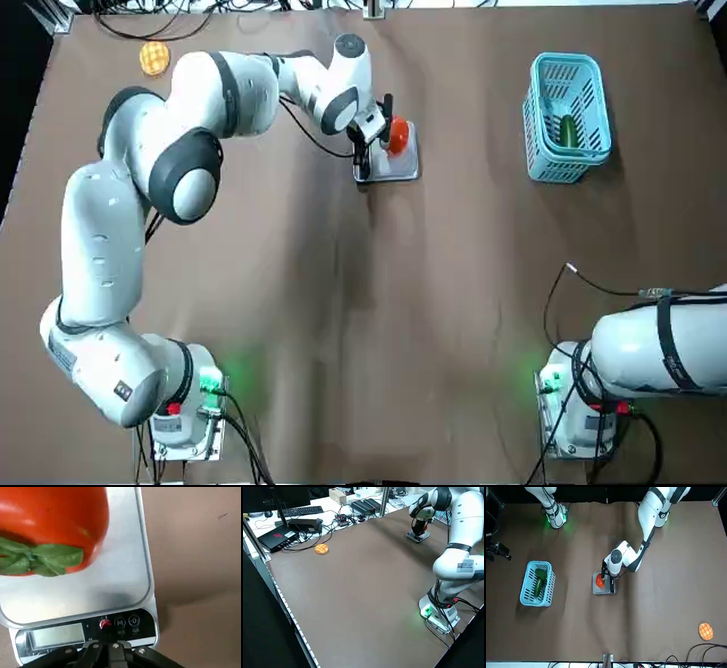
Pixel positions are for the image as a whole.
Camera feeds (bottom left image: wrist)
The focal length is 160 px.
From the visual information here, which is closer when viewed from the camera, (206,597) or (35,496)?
(35,496)

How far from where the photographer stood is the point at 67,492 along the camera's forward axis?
64mm

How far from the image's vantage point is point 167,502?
170 millimetres

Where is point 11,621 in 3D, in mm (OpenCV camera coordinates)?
(-98, 40, 139)

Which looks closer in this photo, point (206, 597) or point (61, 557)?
point (61, 557)

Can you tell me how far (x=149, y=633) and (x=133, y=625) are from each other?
0.063 ft

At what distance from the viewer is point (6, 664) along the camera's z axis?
17.4 cm

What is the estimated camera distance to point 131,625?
16.1cm

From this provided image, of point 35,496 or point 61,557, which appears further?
point 61,557

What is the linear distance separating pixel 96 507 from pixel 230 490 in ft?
0.565

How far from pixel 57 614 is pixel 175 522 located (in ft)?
0.498

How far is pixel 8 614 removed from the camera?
13.8cm

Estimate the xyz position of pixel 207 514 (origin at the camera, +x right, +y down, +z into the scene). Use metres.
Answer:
(0.095, -0.068, 0.173)

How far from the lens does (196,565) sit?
17.7 cm

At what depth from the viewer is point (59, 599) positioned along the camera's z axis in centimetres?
14.1

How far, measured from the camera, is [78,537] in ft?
0.241

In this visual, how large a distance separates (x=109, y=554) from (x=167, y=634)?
0.376 feet
